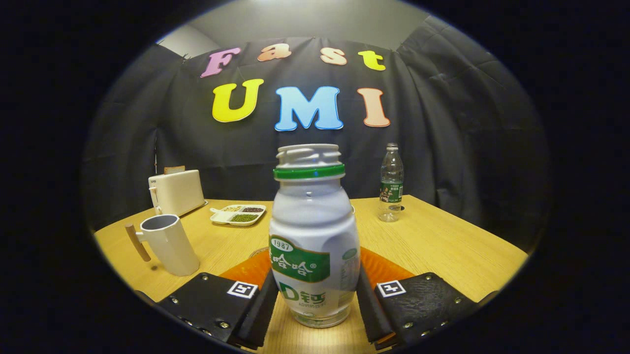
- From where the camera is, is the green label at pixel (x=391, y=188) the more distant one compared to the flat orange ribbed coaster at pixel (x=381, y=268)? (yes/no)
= Yes
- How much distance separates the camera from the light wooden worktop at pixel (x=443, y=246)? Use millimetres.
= 223
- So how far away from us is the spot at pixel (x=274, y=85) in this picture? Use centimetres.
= 71
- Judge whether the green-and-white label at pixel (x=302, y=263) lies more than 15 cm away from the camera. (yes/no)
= No
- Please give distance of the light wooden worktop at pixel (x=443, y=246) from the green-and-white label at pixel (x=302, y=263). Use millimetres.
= 308
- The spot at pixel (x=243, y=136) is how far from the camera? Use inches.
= 29
